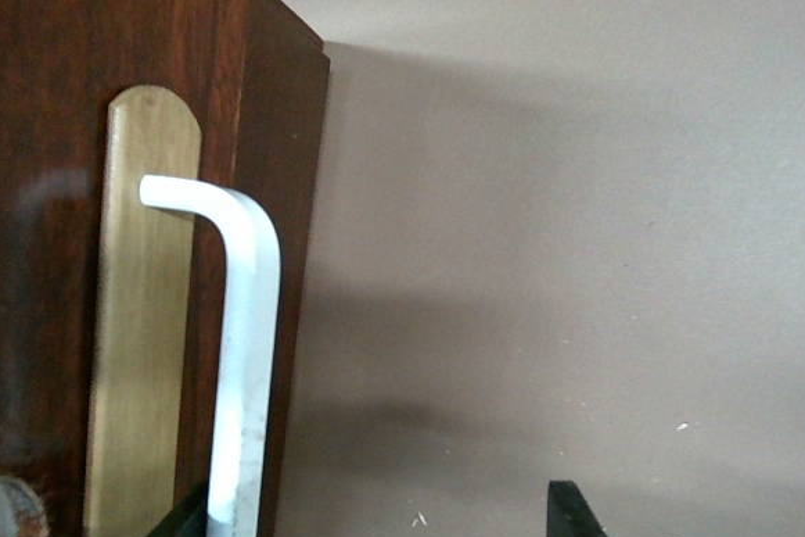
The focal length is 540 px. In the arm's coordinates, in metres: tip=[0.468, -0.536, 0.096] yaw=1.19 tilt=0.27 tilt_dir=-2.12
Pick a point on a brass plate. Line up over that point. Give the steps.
Brass plate: pixel (143, 369)
Spot straight below the gripper: (458, 421)
Gap right in the picture ≈ -0.068 m
Gap up in the picture ≈ 0.045 m
Picture right, in the arm's axes = (cos(yaw), sin(yaw)) = (cos(1.19), sin(1.19)) = (0.372, 0.928)
Picture up, in the arm's axes = (-sin(yaw), cos(yaw)) = (-0.928, 0.372)
Move = gap right × picture right + gap up × picture up = -0.068 × (0.372, 0.928) + 0.045 × (-0.928, 0.372) = (-0.067, -0.046) m
New position = tip + move = (0.468, -0.536) + (-0.067, -0.046) = (0.401, -0.582) m
Length of the move = √((-0.067)² + (-0.046)²) = 0.081 m
Lined up before the move (within 0.02 m)? 0.081 ≥ 0.02, so no
